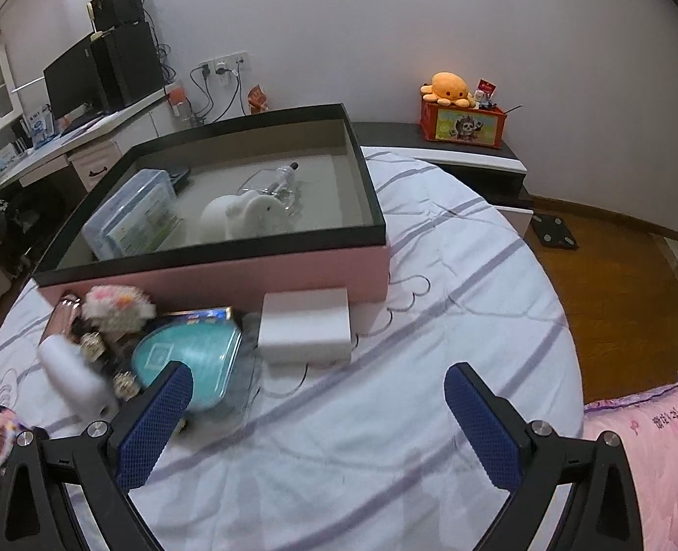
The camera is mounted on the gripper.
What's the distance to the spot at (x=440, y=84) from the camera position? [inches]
36.2 inches.
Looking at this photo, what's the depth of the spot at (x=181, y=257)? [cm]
15.5 centimeters.
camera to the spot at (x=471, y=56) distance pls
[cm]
94.2 centimeters.
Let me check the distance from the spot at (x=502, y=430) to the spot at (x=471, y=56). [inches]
55.5 inches.
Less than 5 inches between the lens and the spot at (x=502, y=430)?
Yes.
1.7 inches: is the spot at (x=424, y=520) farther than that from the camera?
Yes.
